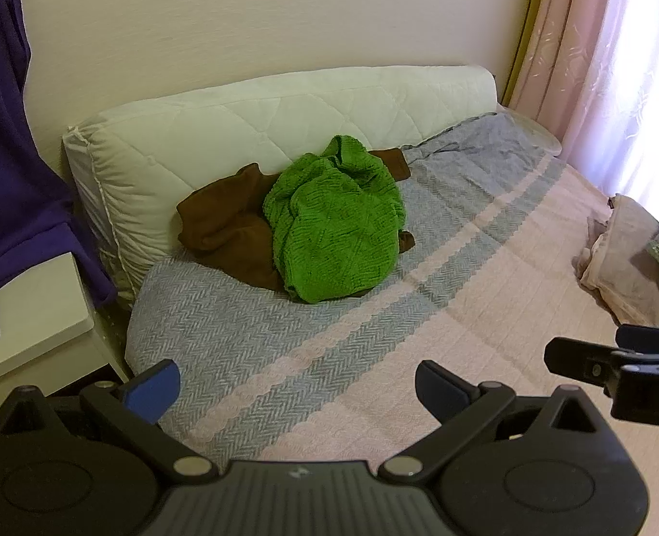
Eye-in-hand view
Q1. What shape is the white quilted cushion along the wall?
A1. It is long and roughly rectangular, like a padded block.

Q2. Which one is more distant from the lens: point <582, 235> or the bedspread at <405, 317>? Answer in JSON.
A2. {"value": "point <582, 235>"}

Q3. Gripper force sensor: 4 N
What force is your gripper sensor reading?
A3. My gripper force sensor reads 4 N.

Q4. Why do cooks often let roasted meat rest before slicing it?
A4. Resting helps the meat keep more of its juices when it is cut.

Q5. In this picture, how far from the camera is the long white quilted bolster at <259, 109> in inches? Answer in JSON.
A5. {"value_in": 25.3}

Q6. Please report the distance between the lens and the brown garment at <225, 226>. Use inches. Answer in JSON.
A6. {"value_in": 23.8}

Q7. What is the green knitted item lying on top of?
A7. A brown garment

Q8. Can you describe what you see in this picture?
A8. A bed with a striped pink and grey cover has crumpled clothes on it in front of a white quilted cushion, with curtains at the right and black gripper parts in the foreground.

